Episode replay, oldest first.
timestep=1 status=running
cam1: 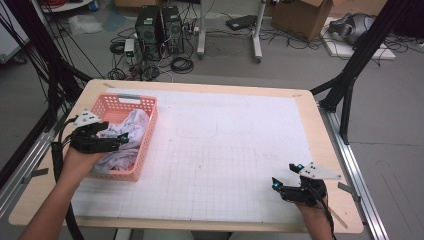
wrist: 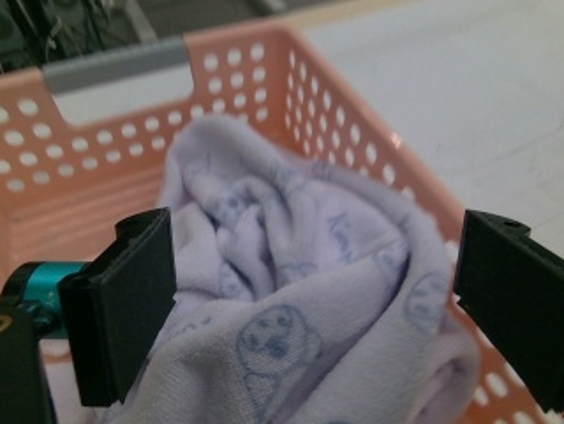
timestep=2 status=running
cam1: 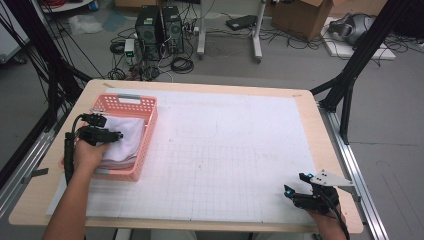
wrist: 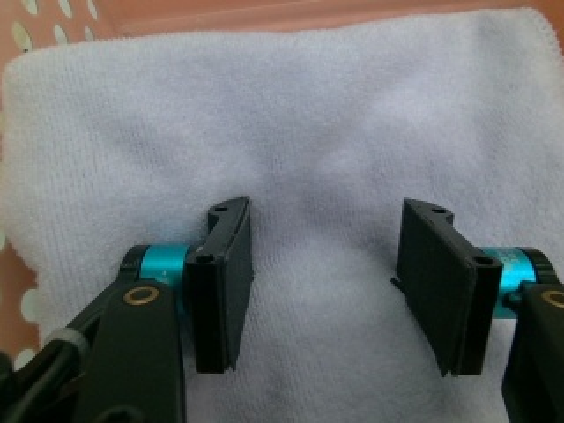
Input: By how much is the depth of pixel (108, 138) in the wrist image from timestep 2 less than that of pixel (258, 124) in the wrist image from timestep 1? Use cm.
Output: 15.2cm.
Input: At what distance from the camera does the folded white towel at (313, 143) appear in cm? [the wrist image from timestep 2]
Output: 14.1cm.
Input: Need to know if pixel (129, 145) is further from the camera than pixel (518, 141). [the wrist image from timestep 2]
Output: No.
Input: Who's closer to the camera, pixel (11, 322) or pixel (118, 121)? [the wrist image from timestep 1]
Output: Pixel (11, 322).
